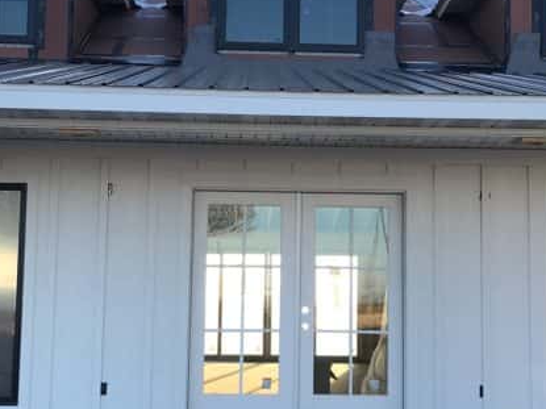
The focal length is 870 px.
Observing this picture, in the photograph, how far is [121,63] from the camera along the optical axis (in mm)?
8066

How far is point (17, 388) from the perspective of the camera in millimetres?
7308

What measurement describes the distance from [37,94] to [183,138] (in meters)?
1.54

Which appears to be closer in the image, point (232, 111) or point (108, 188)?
point (232, 111)

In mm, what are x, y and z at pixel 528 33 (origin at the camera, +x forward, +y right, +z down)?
(8062, 2410, -1617)

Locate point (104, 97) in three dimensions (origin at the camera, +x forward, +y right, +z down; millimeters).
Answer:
(5850, -1124, -716)

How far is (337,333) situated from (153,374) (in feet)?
5.27

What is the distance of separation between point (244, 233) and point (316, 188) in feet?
2.45

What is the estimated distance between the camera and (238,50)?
8023 mm

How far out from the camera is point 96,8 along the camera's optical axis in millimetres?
9185

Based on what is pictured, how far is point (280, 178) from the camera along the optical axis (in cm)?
754

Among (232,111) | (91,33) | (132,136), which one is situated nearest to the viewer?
(232,111)

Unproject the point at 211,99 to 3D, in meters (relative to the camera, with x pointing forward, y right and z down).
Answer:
(5.81, -0.41, -0.71)

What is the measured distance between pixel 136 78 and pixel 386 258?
2.69 meters

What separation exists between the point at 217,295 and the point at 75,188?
1520 mm

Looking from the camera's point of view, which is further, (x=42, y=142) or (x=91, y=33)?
(x=91, y=33)

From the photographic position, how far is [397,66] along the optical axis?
801cm

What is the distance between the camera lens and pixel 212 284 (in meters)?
7.60

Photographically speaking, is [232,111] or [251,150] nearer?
[232,111]

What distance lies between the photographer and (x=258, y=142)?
23.9ft

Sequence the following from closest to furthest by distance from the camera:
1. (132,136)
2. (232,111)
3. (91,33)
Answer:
(232,111) < (132,136) < (91,33)

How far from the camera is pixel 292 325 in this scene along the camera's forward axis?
754cm

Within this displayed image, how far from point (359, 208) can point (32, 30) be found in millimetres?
3441
